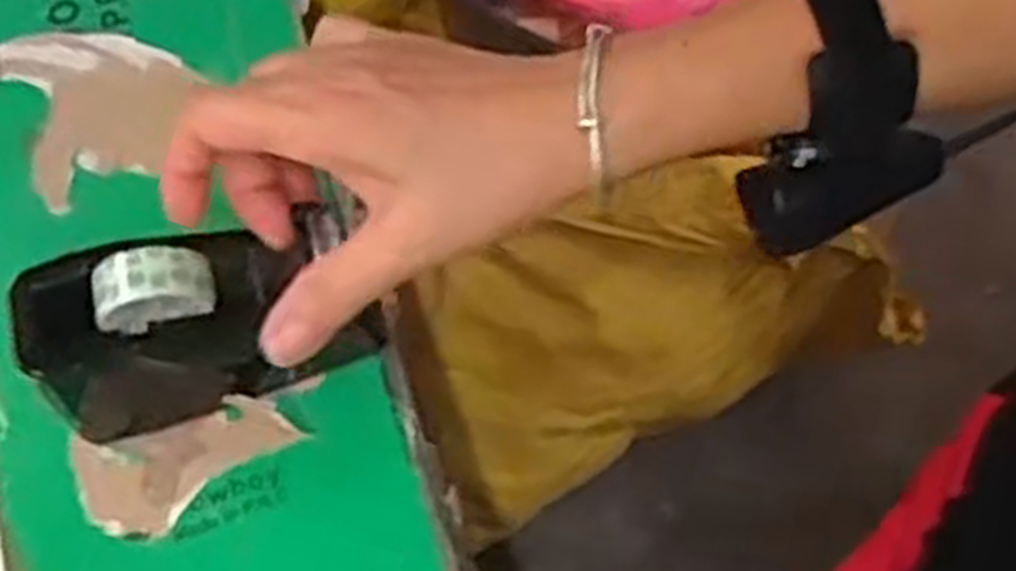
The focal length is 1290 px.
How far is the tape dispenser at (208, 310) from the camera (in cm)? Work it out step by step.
Edges: (9, 322), (350, 221)
Real size ≈ 12.6 cm
Apparent size = √((350 - 9)² + (322 - 221)²) = 356 px
Depth = focal length × real size / apparent size = 1290 × 12.6 / 356 = 45.7 cm
